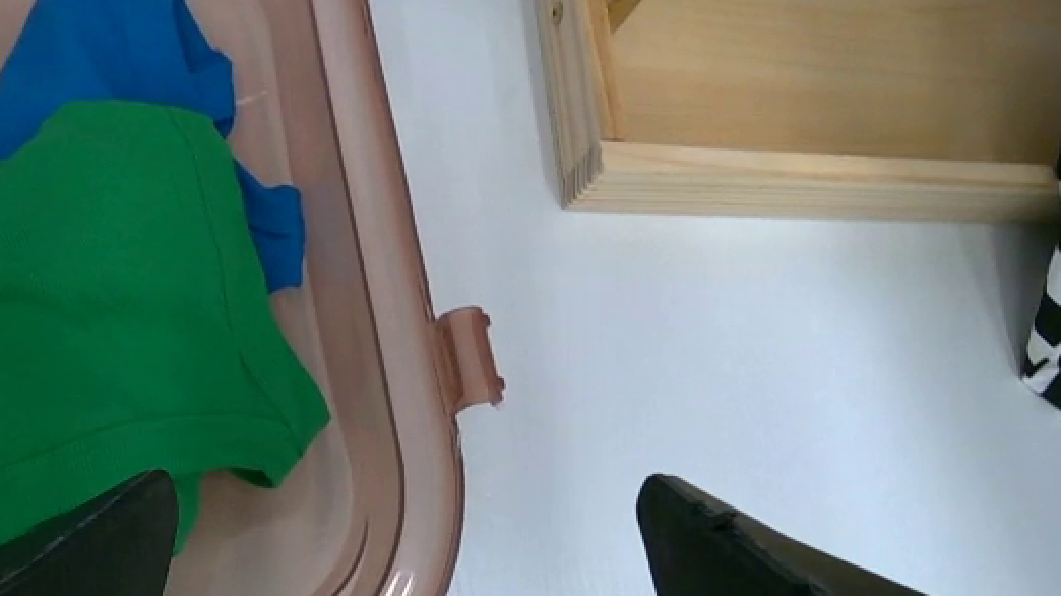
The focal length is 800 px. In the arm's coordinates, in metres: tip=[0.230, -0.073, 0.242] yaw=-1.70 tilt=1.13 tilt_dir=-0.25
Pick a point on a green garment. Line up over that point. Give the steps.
Green garment: at (39, 336)
Spot straight below the gripper: (298, 546)
Error right in the picture ≈ -0.102 m
Error up in the picture ≈ 0.066 m
Picture right, in the arm's axes = (cos(yaw), sin(yaw)) = (cos(-1.70), sin(-1.70)) = (-0.129, -0.992)
Picture up, in the arm's axes = (-sin(yaw), cos(yaw)) = (0.992, -0.129)
Move = error right × picture right + error up × picture up = -0.102 × (-0.129, -0.992) + 0.066 × (0.992, -0.129) = (0.079, 0.093) m
Goal = tip + move = (0.230, -0.073) + (0.079, 0.093) = (0.309, 0.020) m
Distance to move = √(0.079² + 0.093²) = 0.122 m
Lined up before moving (within 0.02 m)? 0.122 ≥ 0.02, so no
